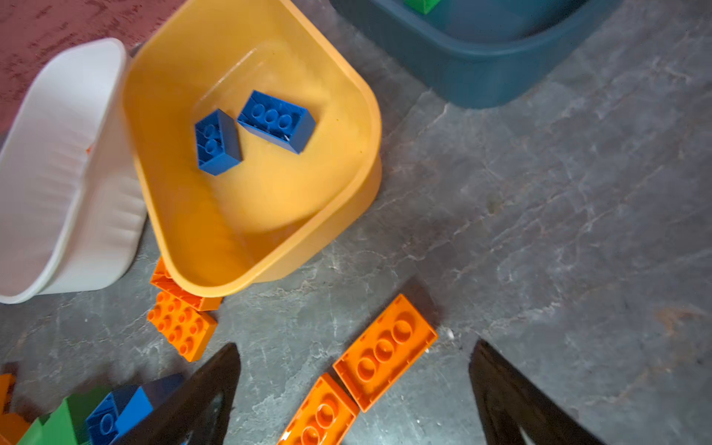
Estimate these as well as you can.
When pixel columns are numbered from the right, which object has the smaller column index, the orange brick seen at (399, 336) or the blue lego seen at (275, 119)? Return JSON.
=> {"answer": "the orange brick"}
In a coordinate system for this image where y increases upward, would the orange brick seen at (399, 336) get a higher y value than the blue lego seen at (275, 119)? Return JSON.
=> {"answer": "no"}
